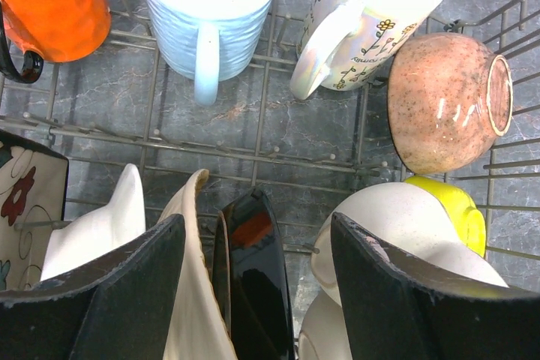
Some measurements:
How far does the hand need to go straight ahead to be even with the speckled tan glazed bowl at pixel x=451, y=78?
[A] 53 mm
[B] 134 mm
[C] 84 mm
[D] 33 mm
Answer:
B
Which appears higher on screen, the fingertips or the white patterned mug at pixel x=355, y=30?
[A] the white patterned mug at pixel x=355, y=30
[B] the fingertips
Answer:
A
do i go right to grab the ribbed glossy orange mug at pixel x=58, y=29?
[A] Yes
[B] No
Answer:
B
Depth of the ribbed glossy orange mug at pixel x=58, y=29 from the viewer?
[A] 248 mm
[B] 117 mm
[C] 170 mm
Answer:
A
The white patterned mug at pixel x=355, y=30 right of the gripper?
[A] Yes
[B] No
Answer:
A
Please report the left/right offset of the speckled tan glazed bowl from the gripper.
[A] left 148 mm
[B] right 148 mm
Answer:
B
